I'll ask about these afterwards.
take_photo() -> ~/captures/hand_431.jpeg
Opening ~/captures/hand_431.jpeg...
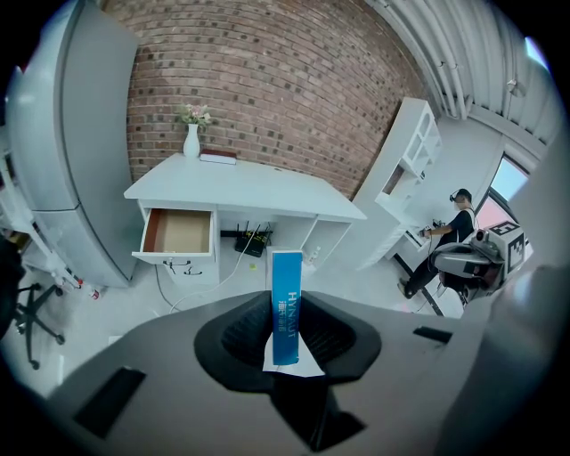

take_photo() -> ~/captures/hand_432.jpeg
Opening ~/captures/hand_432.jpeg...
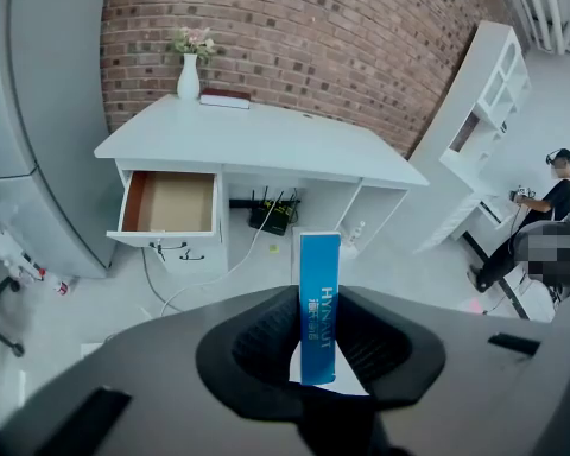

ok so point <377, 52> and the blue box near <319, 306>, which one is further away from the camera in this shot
point <377, 52>
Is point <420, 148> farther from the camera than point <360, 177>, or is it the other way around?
point <420, 148>
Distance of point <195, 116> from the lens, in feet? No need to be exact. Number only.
2
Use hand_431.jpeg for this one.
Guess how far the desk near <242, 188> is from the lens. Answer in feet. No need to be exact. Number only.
2
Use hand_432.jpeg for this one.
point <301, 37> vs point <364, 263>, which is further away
point <364, 263>
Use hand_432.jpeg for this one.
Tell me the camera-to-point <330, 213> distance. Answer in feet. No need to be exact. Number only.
3
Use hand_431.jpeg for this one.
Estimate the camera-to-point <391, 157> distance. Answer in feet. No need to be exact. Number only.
4
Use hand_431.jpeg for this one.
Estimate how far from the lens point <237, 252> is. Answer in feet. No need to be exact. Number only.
4
